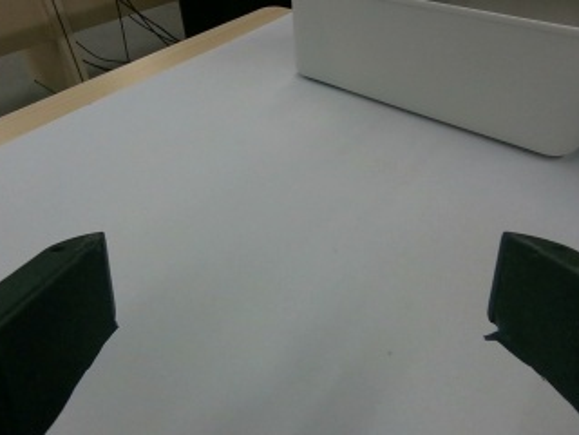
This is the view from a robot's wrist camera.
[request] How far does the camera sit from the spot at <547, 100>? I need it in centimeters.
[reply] The spot at <547, 100> sits about 29.1 cm away.
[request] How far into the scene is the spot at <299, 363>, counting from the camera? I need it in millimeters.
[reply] It's 198 mm away.
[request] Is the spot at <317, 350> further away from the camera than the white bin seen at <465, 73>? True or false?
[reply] False.
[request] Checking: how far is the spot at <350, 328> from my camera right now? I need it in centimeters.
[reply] About 21.3 cm from the camera.
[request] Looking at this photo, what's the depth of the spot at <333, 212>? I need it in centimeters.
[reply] About 27.6 cm from the camera.
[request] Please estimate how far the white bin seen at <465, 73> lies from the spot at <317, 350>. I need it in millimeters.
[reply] 245 mm or so.
